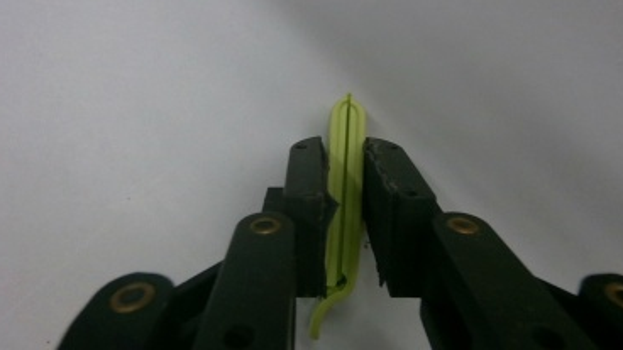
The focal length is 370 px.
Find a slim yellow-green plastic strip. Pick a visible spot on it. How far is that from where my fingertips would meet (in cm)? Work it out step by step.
Where the fingertips would meet: at (341, 168), depth: about 11.2 cm
Slim yellow-green plastic strip: at (346, 180), depth: about 9.2 cm
Forward = object depth - fingertip depth = 9.2 - 11.2 = -2.0 cm
Right of the fingertips: about 0.0 cm
Down from the fingertips: about 0.2 cm
Distance = sqrt(forward^2 + right^2 + down^2) = sqrt((-2.0)^2 + 0.0^2 + 0.2^2) = 2.0 cm
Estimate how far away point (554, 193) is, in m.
0.119
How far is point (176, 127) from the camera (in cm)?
11.4
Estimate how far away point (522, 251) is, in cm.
11.4
